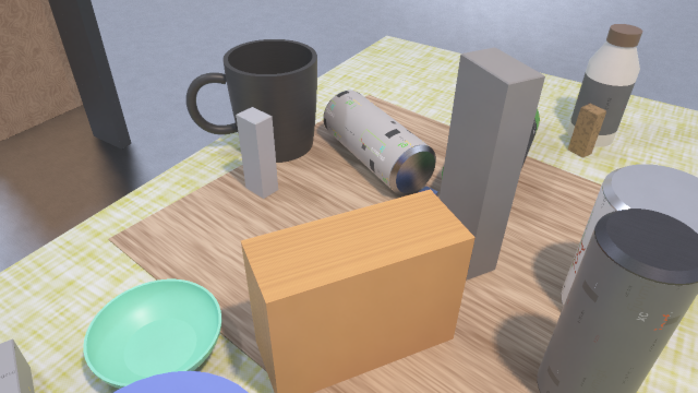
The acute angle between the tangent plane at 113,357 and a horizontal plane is 32 deg.
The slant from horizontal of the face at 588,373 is 90 deg.
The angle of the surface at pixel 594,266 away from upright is 0 deg.
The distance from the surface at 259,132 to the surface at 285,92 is 6 cm.
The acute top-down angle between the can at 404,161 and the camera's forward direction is 31 deg.
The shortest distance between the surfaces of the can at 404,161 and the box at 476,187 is 6 cm.
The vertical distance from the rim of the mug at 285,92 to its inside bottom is 9 cm.
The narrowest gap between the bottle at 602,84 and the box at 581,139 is 1 cm.
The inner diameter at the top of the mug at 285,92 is 8 cm.
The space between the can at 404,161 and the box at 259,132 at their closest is 8 cm.
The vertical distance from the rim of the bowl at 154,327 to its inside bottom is 2 cm.
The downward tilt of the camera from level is 38 deg.
